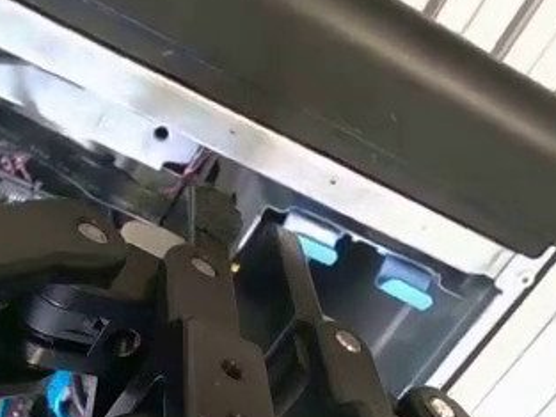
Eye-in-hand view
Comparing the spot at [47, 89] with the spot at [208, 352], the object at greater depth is the spot at [47, 89].
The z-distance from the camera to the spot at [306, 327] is 0.127 m.
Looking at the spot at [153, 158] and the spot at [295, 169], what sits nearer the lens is the spot at [295, 169].
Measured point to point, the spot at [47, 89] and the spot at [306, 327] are 0.140 m apart.
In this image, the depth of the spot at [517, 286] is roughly 0.194 m.
